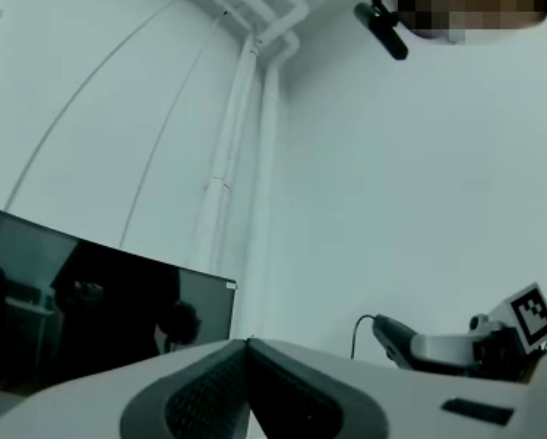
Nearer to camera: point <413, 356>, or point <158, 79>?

point <413, 356>

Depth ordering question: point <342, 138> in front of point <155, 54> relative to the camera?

no

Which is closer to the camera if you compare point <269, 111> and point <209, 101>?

point <209, 101>

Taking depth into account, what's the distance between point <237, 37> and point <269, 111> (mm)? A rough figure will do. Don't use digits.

six hundred fifty-three millimetres

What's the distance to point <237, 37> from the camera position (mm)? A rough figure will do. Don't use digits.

one thousand two hundred seven millimetres

